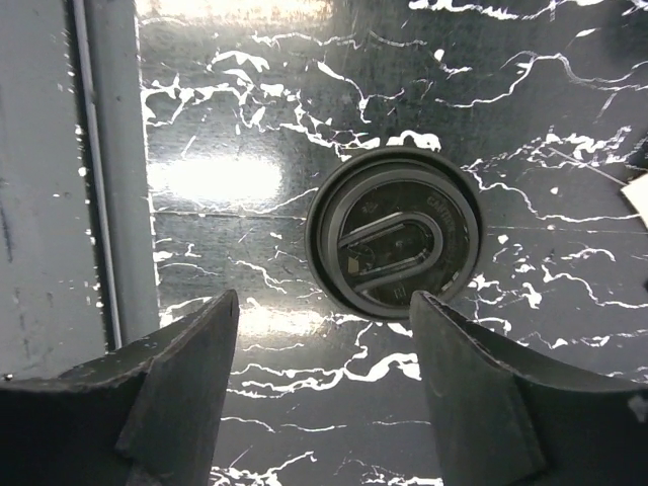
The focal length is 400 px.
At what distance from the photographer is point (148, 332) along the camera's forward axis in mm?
313

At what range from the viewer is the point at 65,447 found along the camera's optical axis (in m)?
0.056

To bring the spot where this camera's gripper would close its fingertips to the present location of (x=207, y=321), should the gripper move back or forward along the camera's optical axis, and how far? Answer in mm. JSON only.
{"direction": "back", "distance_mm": 39}

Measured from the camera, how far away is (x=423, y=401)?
1.077 ft

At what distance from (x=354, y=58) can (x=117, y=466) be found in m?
0.256

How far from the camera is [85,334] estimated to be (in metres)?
0.307

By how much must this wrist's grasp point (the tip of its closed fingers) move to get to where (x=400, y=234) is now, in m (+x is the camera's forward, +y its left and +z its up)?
(0.034, -0.035, 0.025)

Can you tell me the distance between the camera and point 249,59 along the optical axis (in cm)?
25.8

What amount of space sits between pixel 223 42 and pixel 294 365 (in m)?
0.239

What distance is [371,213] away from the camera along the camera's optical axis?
0.178 m

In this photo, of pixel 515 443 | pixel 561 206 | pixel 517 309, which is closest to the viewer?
pixel 515 443

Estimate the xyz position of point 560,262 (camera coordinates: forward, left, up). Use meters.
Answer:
(0.297, -0.175, -0.012)

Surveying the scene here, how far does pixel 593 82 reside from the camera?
10.37 inches

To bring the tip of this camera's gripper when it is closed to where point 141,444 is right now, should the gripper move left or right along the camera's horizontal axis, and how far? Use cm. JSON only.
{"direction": "left", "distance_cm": 3.2}

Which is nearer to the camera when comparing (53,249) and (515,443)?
(515,443)

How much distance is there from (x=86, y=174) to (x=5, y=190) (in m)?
0.058

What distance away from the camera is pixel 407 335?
1.023 ft

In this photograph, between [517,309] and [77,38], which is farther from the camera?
[517,309]

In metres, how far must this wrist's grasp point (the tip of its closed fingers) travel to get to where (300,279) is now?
0.151

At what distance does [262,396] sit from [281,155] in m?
0.194

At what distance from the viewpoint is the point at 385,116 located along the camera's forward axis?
0.268m

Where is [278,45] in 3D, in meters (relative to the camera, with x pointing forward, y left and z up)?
(0.256, 0.032, 0.131)

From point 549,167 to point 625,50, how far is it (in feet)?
0.280

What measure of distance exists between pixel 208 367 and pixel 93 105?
9.49 inches

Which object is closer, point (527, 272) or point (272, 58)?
point (272, 58)

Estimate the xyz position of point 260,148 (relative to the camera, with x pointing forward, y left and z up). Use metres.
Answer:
(0.273, 0.046, 0.068)

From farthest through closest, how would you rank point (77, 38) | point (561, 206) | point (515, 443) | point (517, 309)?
point (517, 309) → point (561, 206) → point (77, 38) → point (515, 443)
